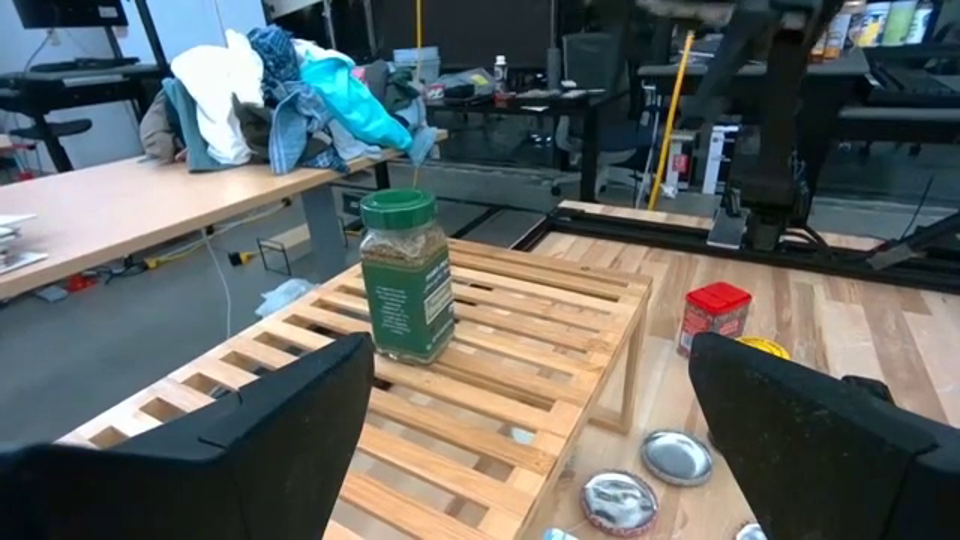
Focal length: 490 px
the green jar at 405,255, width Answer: roughly 5.2 cm
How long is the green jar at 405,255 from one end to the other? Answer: roughly 11.0 cm
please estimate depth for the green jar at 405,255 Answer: roughly 28.3 cm
